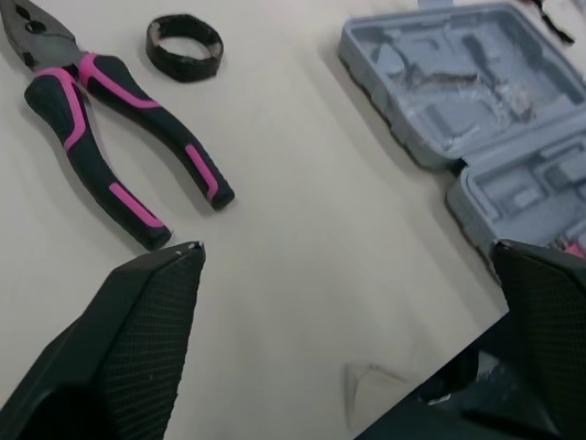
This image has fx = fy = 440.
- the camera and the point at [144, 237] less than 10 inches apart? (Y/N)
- Y.
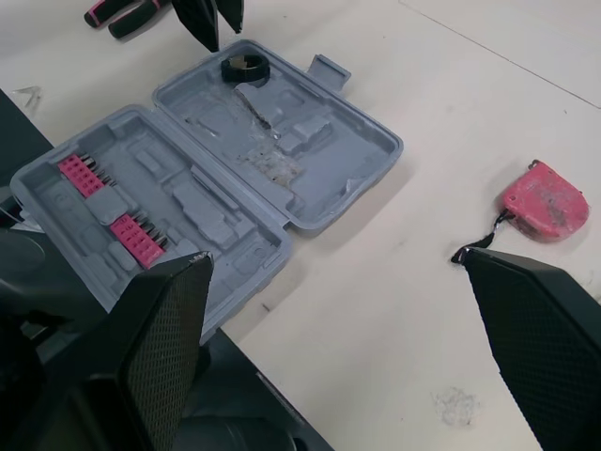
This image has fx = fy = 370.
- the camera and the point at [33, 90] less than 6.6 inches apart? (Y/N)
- N.
